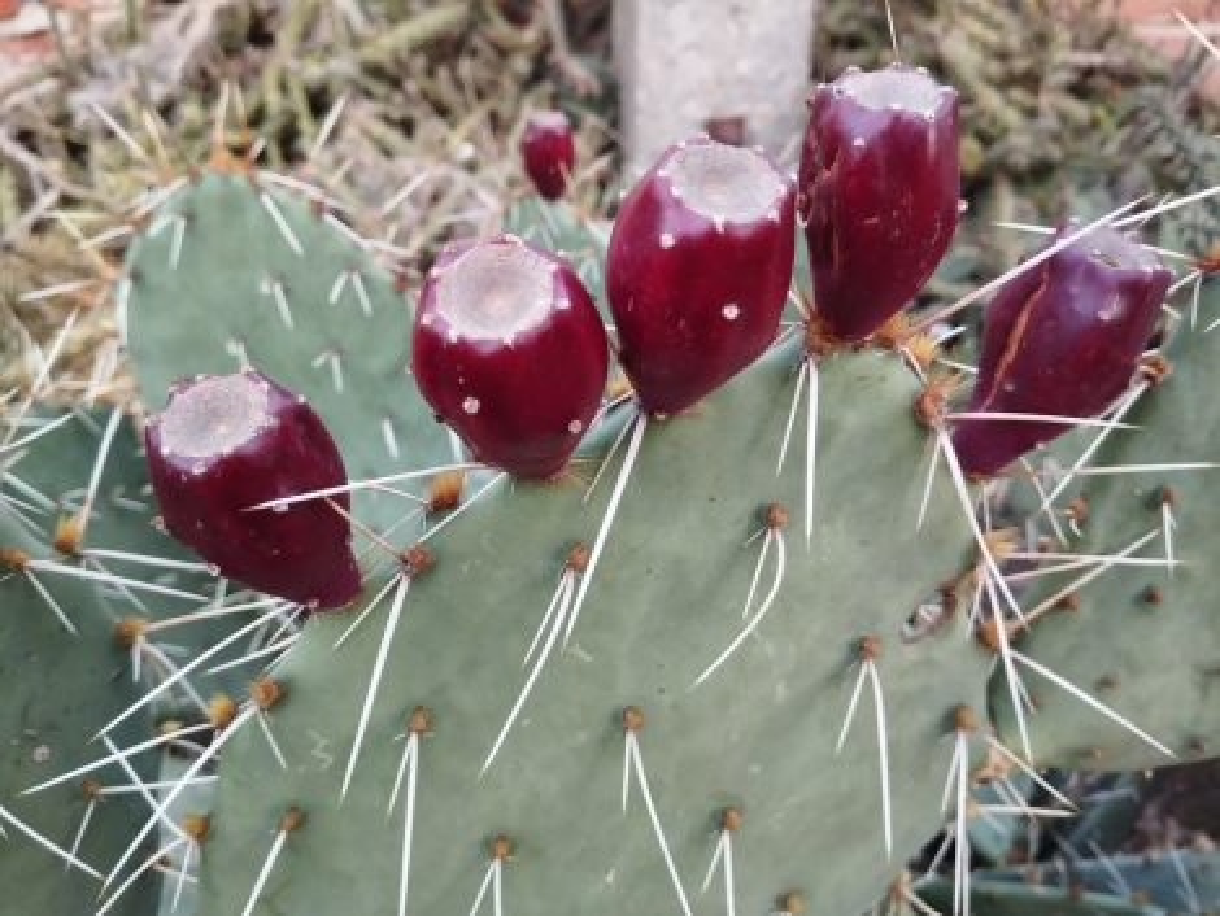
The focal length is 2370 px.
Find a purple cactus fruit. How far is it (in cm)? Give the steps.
Pixel: (699, 271)
Edge pixels: (663, 411), (730, 146)
Apparent size = √((730 − 663)² + (411 − 146)²) = 273 px
True size ≈ 5.1 cm
Depth = focal length × true size ÷ apparent size = 2370 × 5.1 ÷ 273 = 44.3 cm
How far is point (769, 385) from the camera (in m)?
0.501
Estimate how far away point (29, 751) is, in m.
0.570
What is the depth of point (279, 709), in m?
0.512
